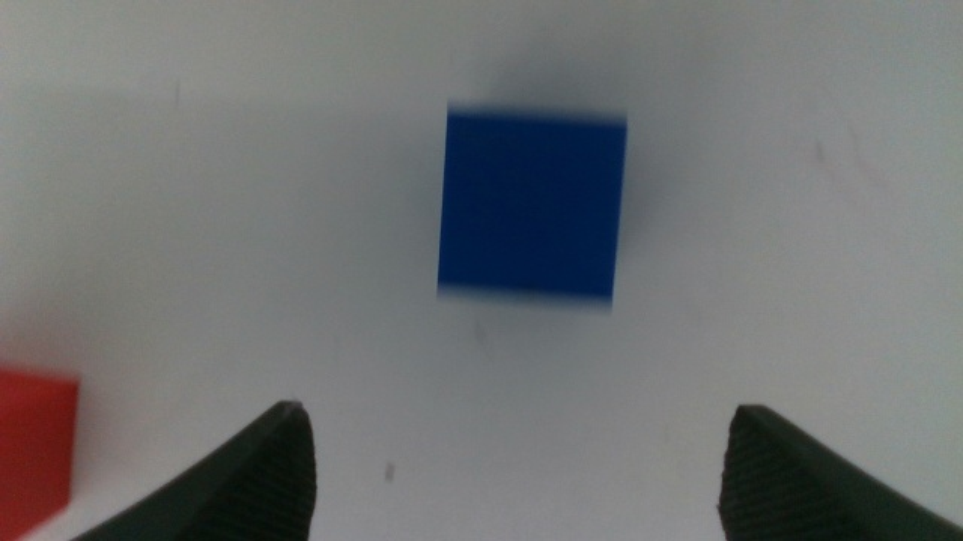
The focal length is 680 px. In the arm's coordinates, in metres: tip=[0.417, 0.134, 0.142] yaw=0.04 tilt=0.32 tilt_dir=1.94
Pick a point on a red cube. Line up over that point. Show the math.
Red cube: at (38, 395)
Going straight down, the gripper lands at: (539, 340)
Offset right in the image ≈ -0.174 m
Offset up in the image ≈ -0.020 m
Image right, in the arm's axes = (cos(yaw), sin(yaw)) = (cos(0.04), sin(0.04)) = (0.999, 0.040)
Image up, in the arm's axes = (-sin(yaw), cos(yaw)) = (-0.040, 0.999)
Move = offset right · image right + offset up · image up = -0.174 · (0.999, 0.040) + (-0.020) · (-0.040, 0.999) = (-0.173, -0.027) m
Goal = tip + move = (0.417, 0.134) + (-0.173, -0.027) = (0.244, 0.107) m
Distance to move = √((-0.173)² + (-0.027)²) = 0.175 m
Lined up before the move (within 0.02 m)? 0.175 ≥ 0.02, so no
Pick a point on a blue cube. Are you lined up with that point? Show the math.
Blue cube: at (533, 166)
Going straight down, the gripper lands at: (539, 340)
Offset right in the image ≈ -0.001 m
Offset up in the image ≈ 0.057 m
Image right, in the arm's axes = (cos(yaw), sin(yaw)) = (cos(0.04), sin(0.04)) = (0.999, 0.040)
Image up, in the arm's axes = (-sin(yaw), cos(yaw)) = (-0.040, 0.999)
Move = offset right · image right + offset up · image up = -0.001 · (0.999, 0.040) + 0.057 · (-0.040, 0.999) = (-0.003, 0.057) m
Goal = tip + move = (0.417, 0.134) + (-0.003, 0.057) = (0.414, 0.191) m
Distance to move = √((-0.003)² + 0.057²) = 0.057 m
Lined up (within 0.02 m)? 0.057 ≥ 0.02, so no
